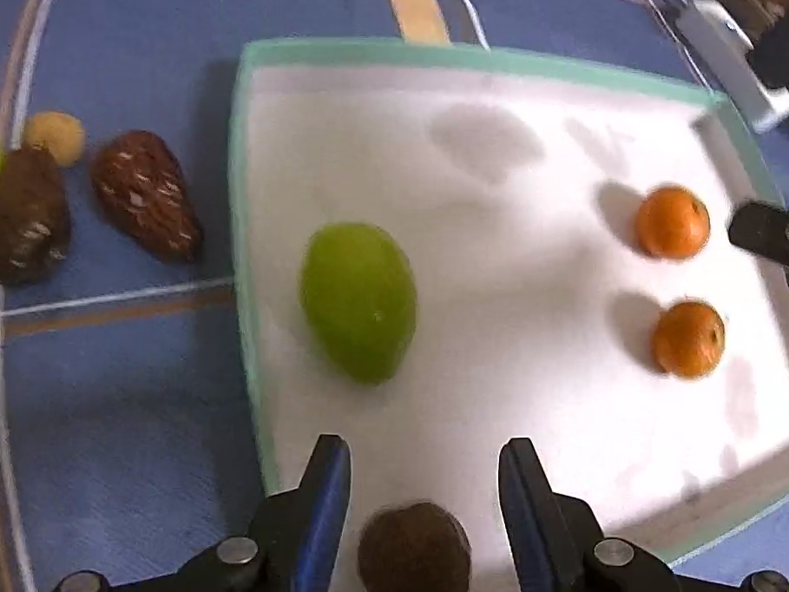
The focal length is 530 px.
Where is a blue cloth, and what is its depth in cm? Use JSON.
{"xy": [94, 413], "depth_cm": 15.7}
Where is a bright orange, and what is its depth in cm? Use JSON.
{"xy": [672, 218], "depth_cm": 22.5}
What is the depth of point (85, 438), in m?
0.153
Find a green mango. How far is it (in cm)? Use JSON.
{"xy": [358, 299], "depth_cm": 16.3}
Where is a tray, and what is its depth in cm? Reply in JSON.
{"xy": [508, 170], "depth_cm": 24.1}
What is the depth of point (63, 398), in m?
0.155
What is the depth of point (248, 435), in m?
0.172
